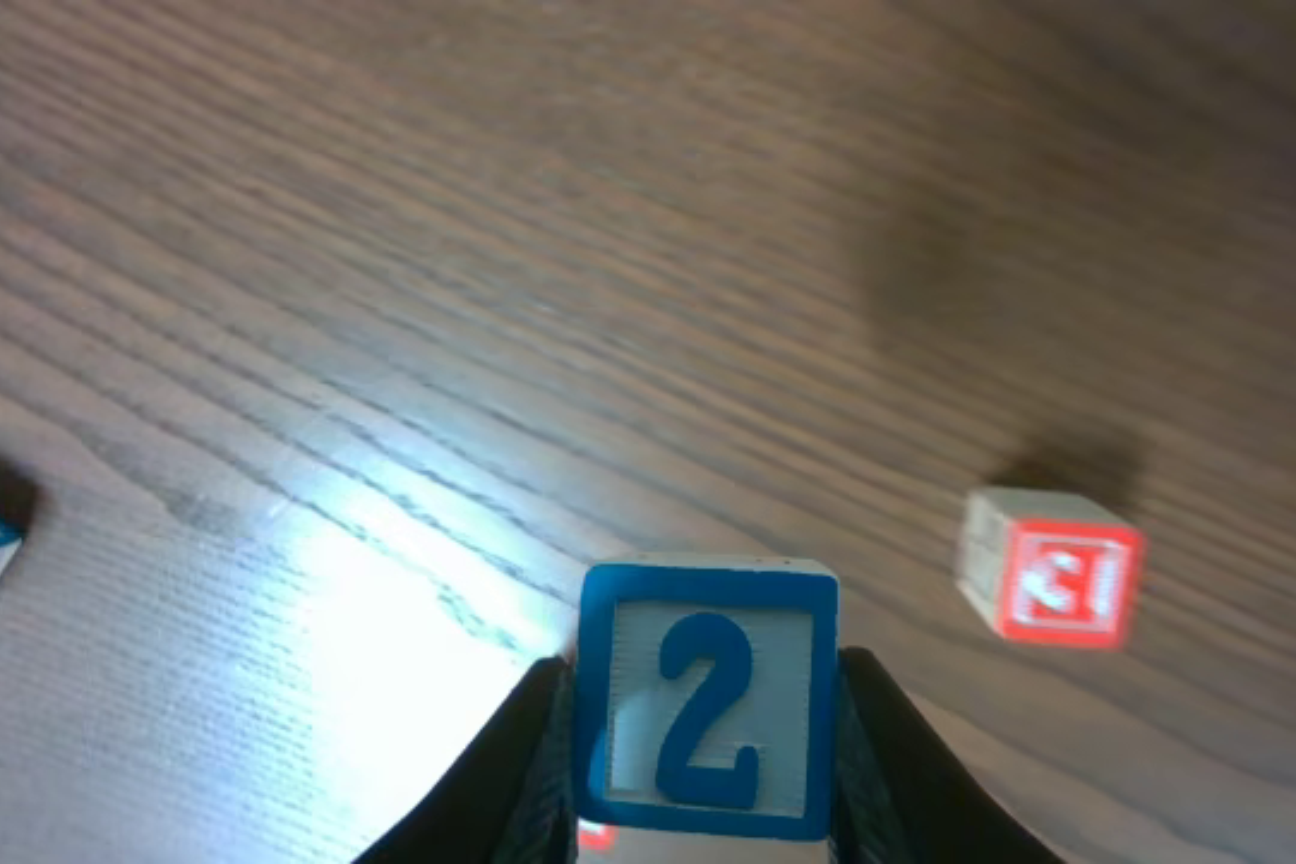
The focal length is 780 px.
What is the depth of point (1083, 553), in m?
0.180
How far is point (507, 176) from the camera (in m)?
0.199
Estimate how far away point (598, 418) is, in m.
0.210
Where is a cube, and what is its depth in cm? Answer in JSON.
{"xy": [709, 634], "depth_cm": 8.4}
